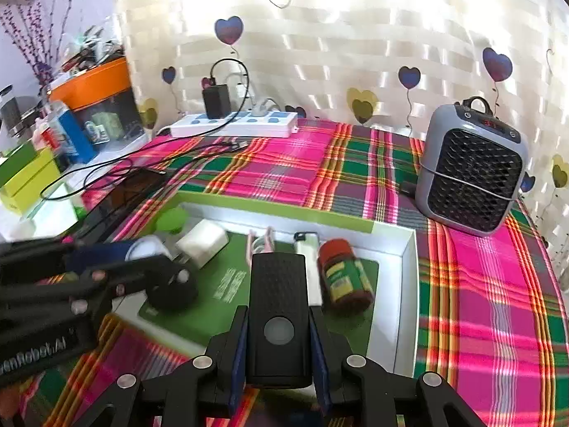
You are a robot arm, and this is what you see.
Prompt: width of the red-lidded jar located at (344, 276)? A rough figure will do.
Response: About 3 centimetres across.

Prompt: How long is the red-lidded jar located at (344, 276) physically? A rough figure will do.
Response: Looks like 6 centimetres.

